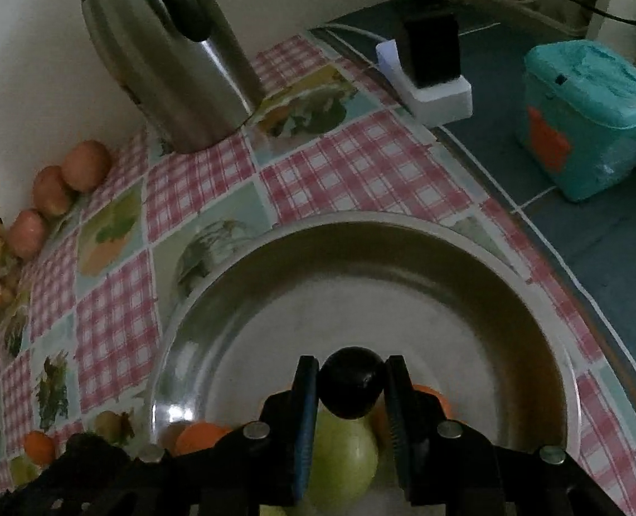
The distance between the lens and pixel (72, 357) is 277 mm.
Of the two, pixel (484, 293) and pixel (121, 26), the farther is pixel (121, 26).
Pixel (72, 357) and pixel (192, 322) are 199 mm apart.
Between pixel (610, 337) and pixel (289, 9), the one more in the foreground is pixel (610, 337).
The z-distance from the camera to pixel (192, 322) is 206 mm.
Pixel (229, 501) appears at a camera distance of 54 mm.
